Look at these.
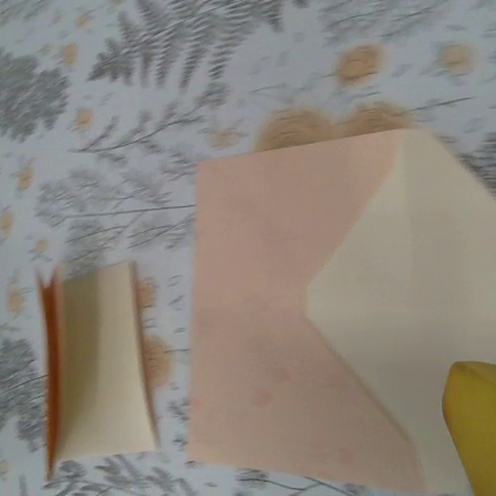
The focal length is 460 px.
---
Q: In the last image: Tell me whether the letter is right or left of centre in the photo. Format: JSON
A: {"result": "left"}
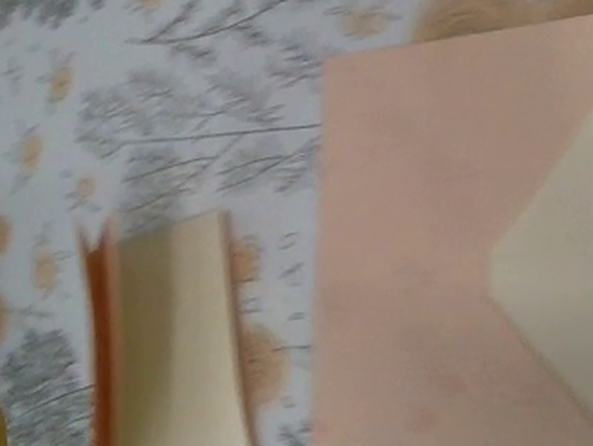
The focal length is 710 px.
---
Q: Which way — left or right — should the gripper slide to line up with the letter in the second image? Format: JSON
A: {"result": "left"}
